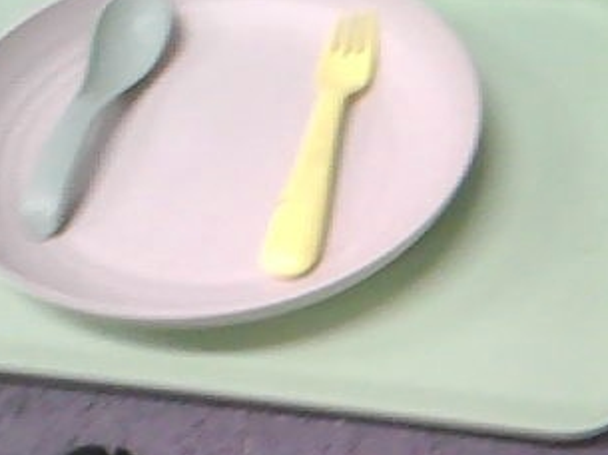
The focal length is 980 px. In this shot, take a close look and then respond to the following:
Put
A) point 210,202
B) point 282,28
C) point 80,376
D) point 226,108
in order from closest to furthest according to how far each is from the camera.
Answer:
1. point 80,376
2. point 210,202
3. point 226,108
4. point 282,28

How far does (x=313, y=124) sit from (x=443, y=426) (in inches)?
6.16

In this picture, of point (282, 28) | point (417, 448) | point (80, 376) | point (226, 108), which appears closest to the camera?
point (417, 448)

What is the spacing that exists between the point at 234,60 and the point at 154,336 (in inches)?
6.28

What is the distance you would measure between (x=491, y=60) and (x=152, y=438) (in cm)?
23.4

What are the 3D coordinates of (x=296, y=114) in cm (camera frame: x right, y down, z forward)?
(-0.3, -5.1, 44.7)

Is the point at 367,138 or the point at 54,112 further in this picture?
the point at 54,112

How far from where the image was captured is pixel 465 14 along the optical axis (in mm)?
482

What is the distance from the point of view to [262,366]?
0.359 m

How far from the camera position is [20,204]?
1.388ft

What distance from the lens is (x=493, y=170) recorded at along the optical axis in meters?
0.411

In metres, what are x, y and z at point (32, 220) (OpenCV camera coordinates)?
(-0.111, -0.003, 0.415)

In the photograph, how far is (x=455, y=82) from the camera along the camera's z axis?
419 millimetres

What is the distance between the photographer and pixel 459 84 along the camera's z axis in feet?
1.363

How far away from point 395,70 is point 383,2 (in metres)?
0.032

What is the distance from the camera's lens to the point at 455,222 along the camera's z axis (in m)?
0.394

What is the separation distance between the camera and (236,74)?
46.9 cm

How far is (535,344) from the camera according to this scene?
351 millimetres

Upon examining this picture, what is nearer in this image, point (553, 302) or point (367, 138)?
point (553, 302)

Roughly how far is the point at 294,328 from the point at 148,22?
0.605ft

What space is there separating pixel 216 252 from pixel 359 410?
0.098 meters

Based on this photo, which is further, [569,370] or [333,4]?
[333,4]

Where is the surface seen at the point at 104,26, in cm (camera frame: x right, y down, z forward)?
(-9.3, -9.4, 47.4)
